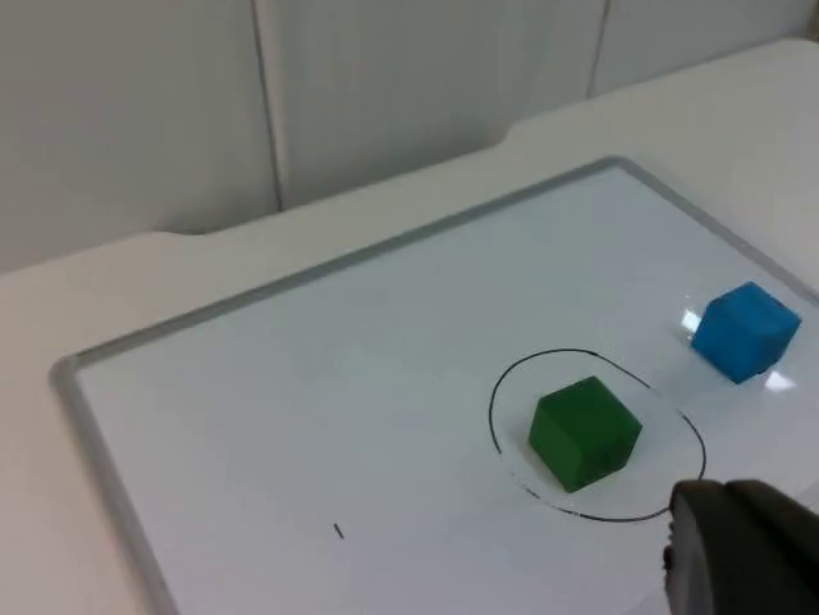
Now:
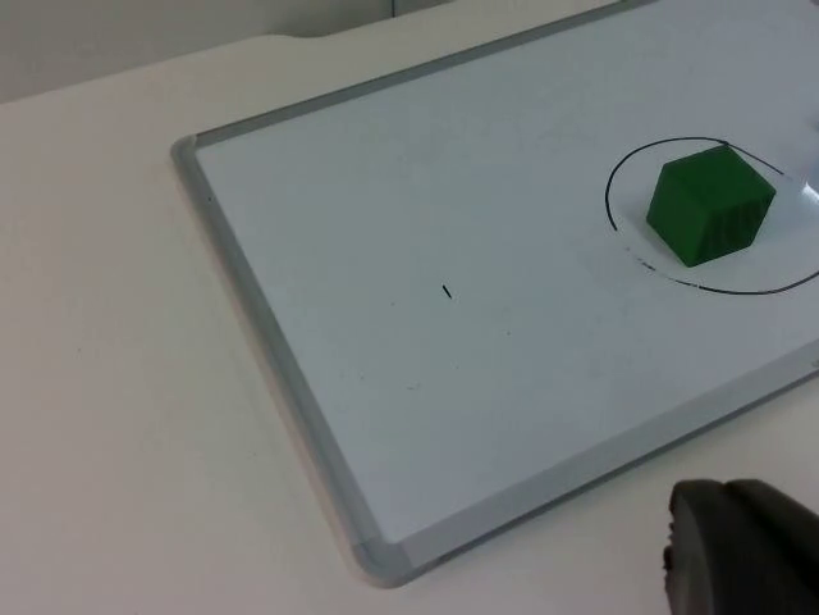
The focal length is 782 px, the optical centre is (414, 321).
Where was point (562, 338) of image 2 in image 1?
[453, 581]
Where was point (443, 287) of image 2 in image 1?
[334, 527]
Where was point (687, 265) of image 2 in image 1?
[568, 491]
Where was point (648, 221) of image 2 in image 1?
[530, 443]
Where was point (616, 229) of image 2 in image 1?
[500, 452]
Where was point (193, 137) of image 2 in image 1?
[74, 358]
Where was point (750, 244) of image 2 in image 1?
[624, 465]
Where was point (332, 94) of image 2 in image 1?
[220, 303]
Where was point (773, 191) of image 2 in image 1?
[640, 426]
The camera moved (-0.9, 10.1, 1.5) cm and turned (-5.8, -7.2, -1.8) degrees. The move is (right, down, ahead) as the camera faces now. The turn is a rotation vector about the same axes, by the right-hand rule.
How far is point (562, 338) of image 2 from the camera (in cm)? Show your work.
Match in image 1: (453, 581)
Lens distortion: small
Without the rotation = (453, 581) rotated by (5.8, 7.2, 1.8) degrees = (543, 501)
Disparity in y = 501 − 338 = 163 px
Pixels from centre = 501 − 321 = 180 px
Depth = (focal length × move down − pixels from centre × move ahead) / disparity = (782 × 10.1 − 180 × 1.5) / 163 = (7898.2 − 270) / 163 = 7628.2 / 163 = 46.8 cm
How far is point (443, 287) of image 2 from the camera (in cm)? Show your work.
Match in image 1: (334, 527)
Lens distortion: small
Without the rotation = (334, 527) rotated by (5.8, 7.2, 1.8) degrees = (428, 442)
Disparity in y = 442 − 287 = 155 px
Pixels from centre = 442 − 321 = 121 px
Depth = (focal length × move down − pixels from centre × move ahead) / disparity = (782 × 10.1 − 121 × 1.5) / 155 = (7898.2 − 181.5) / 155 = 7716.7 / 155 = 49.8 cm
